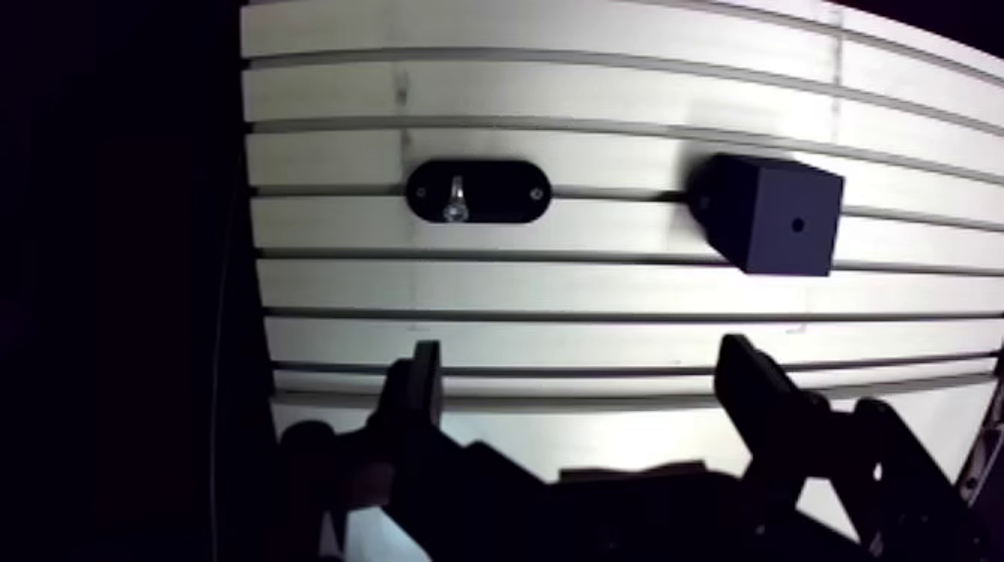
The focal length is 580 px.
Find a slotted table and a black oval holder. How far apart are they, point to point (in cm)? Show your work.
Slotted table: at (598, 292), depth: about 44.4 cm
Black oval holder: at (508, 193), depth: about 40.1 cm
Offset in the image plane: about 10.1 cm
Depth offset = 44.4 - 40.1 = 4.3 cm
Total distance = sqrt(offset in the image plane^2 + depth offset^2) = sqrt(10.1^2 + 4.3^2) = 11.0 cm
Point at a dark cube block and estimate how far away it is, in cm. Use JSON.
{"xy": [768, 224], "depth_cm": 35.1}
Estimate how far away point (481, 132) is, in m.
0.402
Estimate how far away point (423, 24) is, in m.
0.374
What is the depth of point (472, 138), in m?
0.403
